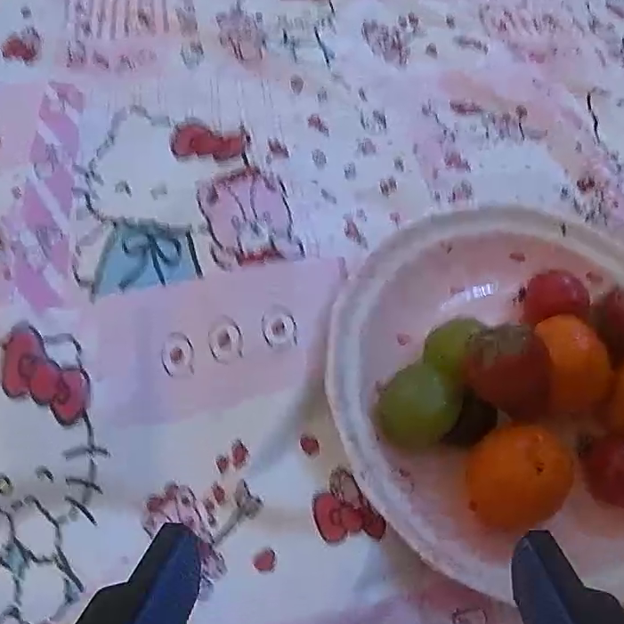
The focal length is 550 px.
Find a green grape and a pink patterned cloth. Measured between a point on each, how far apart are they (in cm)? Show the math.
Green grape: at (417, 408), depth: about 21.3 cm
Pink patterned cloth: at (91, 231), depth: about 23.2 cm
Gap across the image: about 17.2 cm
Depth gap = 23.2 - 21.3 = 1.9 cm
Straight-line distance = sqrt(gap across the image^2 + depth gap^2) = sqrt(17.2^2 + 1.9^2) = 17.3 cm
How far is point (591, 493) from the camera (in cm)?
22.7
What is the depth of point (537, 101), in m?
0.327
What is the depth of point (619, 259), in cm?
26.6
